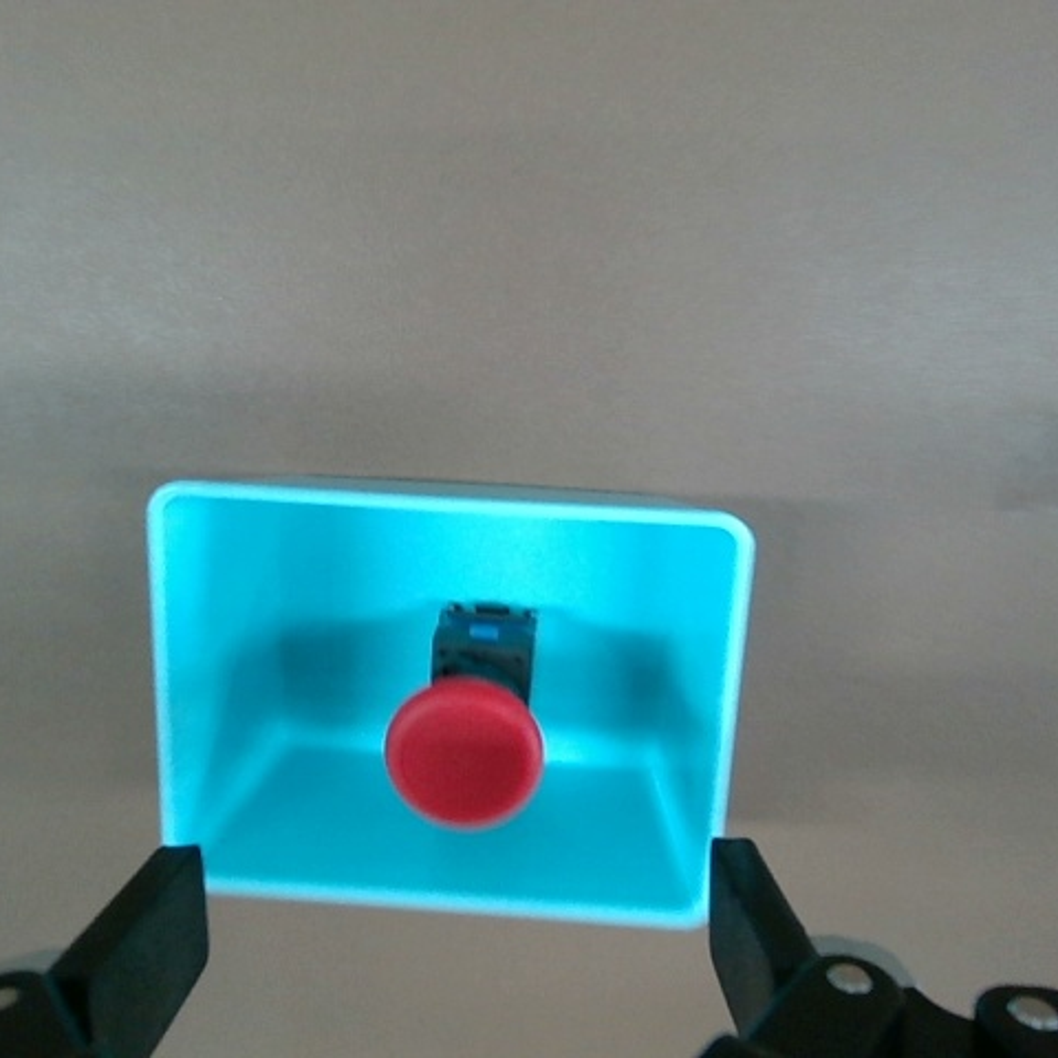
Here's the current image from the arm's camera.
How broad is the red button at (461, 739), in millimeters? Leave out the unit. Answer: 38
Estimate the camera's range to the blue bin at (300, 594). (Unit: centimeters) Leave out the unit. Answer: 28.5
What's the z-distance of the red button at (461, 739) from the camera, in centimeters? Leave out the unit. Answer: 20.4
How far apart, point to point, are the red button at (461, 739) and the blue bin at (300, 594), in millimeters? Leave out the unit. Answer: 104
